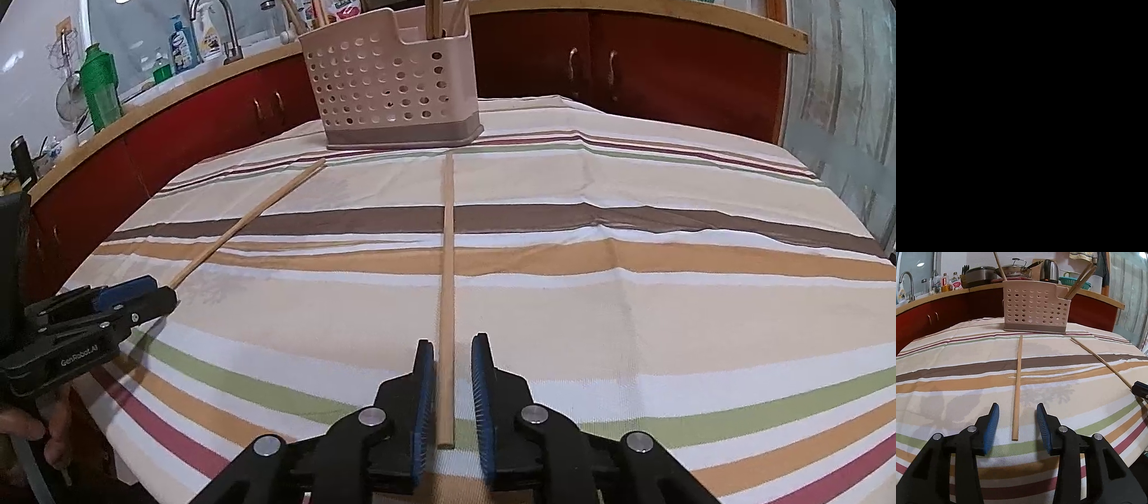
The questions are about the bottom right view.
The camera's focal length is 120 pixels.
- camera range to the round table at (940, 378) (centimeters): 16.6
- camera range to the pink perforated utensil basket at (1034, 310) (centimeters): 27.8
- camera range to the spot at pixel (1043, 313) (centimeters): 28.3
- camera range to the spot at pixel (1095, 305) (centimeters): 53.0
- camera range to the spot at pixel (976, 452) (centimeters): 5.8
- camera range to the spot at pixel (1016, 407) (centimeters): 13.5
